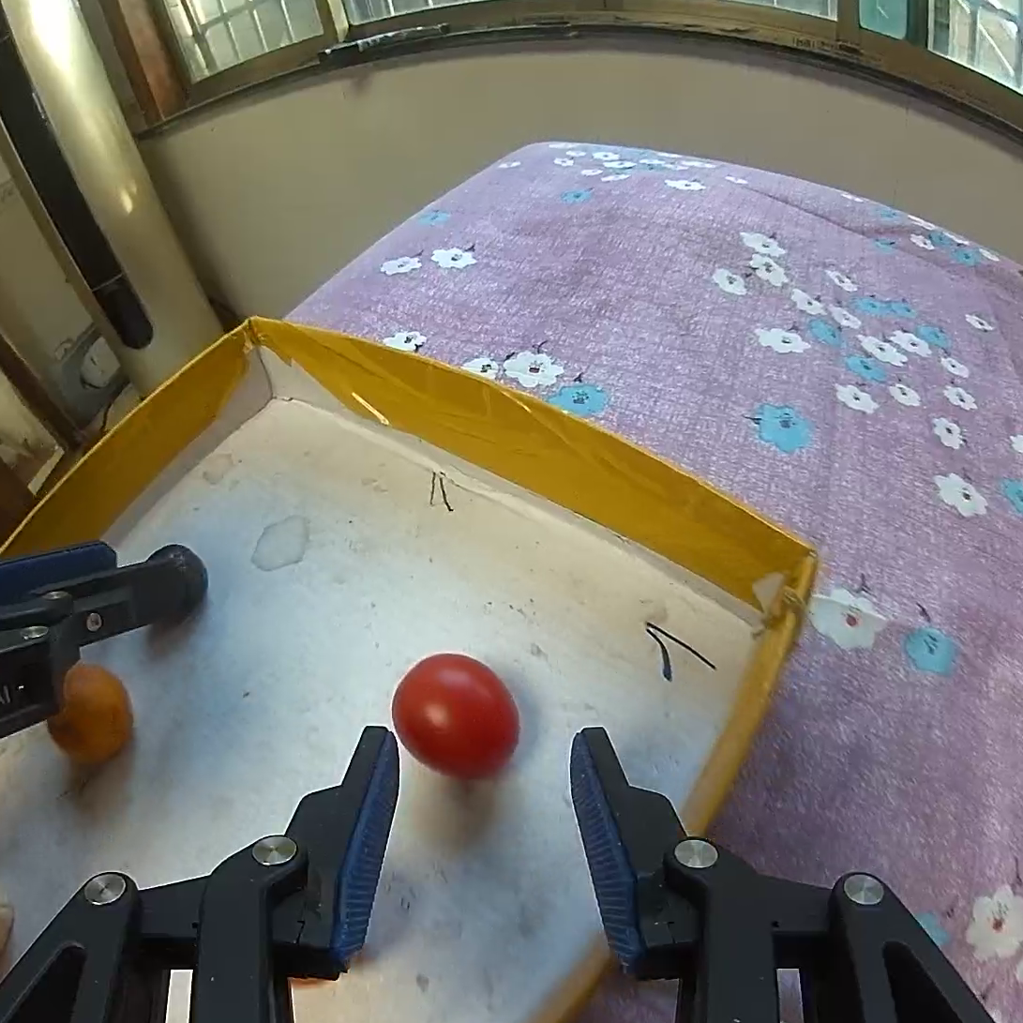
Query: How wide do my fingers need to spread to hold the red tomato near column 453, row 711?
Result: 0.032 meters
